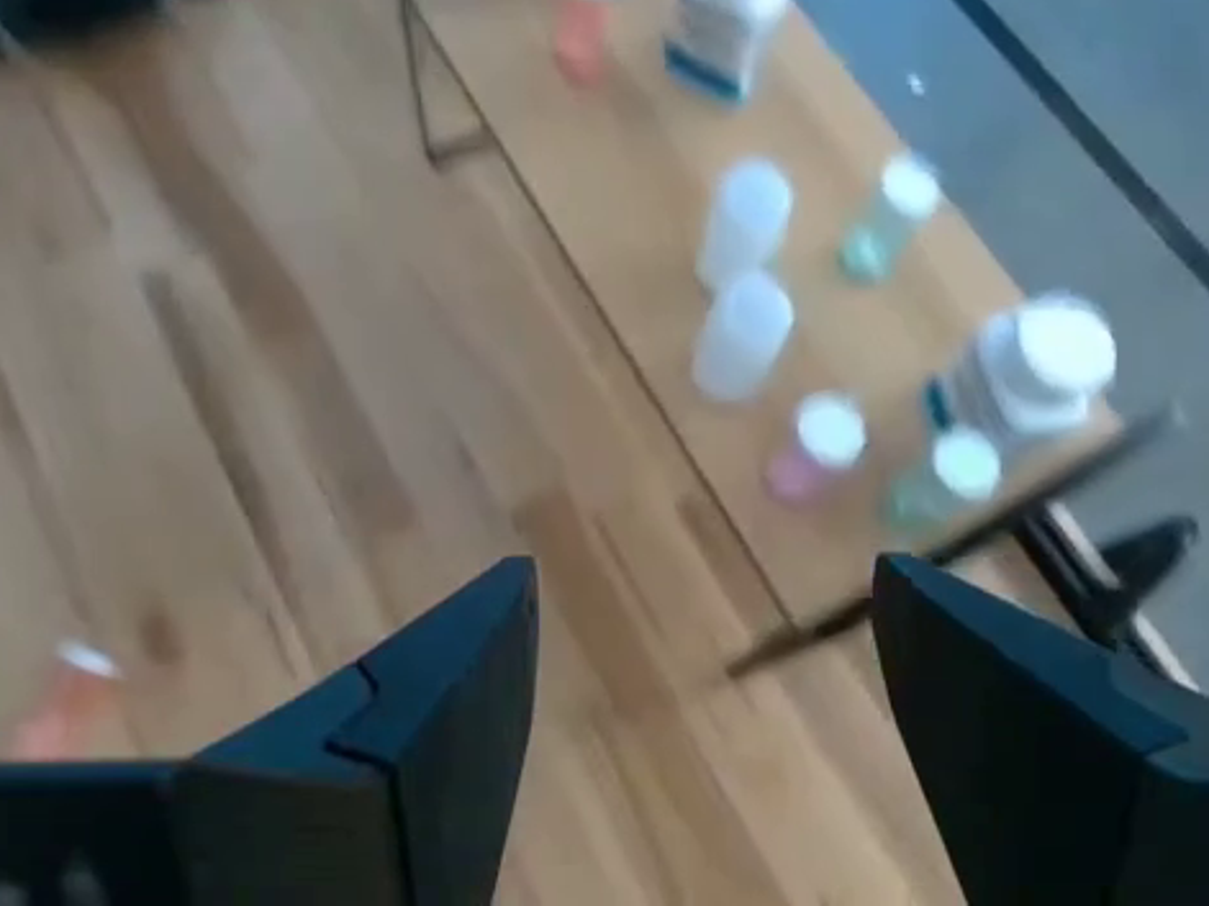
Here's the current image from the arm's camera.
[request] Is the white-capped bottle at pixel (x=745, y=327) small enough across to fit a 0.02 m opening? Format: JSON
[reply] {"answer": false}
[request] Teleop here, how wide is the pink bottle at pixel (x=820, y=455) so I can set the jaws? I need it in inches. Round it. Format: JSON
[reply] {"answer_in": 1}
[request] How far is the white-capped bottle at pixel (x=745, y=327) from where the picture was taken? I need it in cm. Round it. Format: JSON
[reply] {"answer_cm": 32}
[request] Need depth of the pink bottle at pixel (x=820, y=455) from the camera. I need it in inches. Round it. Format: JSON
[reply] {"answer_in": 12}
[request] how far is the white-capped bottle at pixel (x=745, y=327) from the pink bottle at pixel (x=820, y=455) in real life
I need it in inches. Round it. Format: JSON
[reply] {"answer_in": 2}
